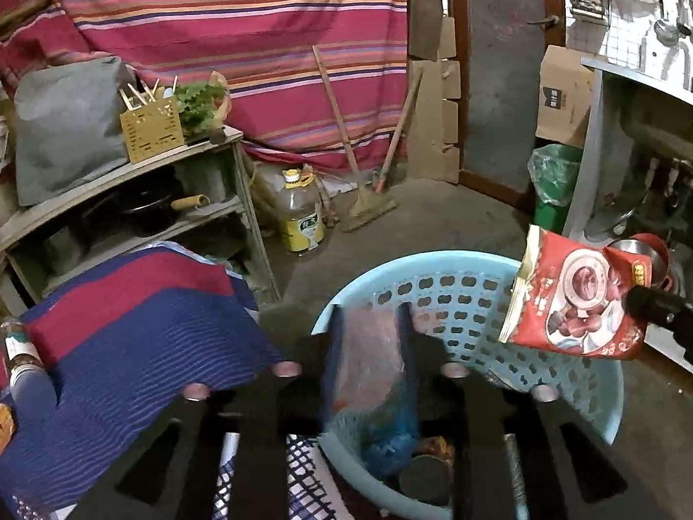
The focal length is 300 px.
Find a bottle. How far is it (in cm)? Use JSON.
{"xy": [297, 199], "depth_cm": 104.5}
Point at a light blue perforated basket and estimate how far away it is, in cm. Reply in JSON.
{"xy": [457, 293], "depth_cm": 30.7}
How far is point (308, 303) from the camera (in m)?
0.948
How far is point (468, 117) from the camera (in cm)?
141.7
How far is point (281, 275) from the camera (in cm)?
105.0
